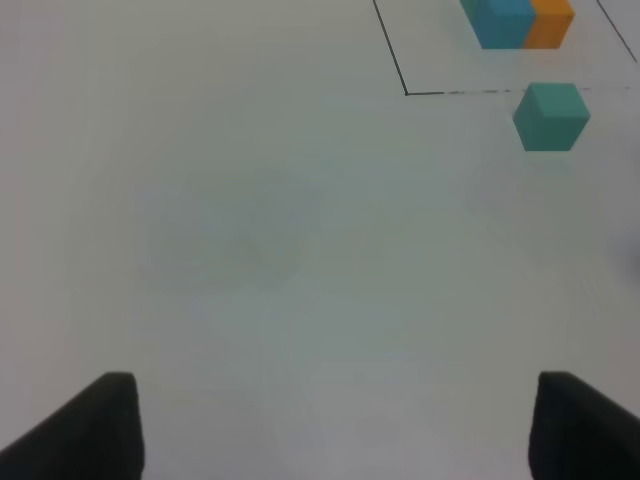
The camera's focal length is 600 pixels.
nearer of pixel <4, 324> and pixel <296, 242>: pixel <4, 324>
farther of pixel <308, 308> and pixel <432, 87>: pixel <432, 87>
farther item, pixel <132, 460> vs pixel <452, 448>: pixel <452, 448>
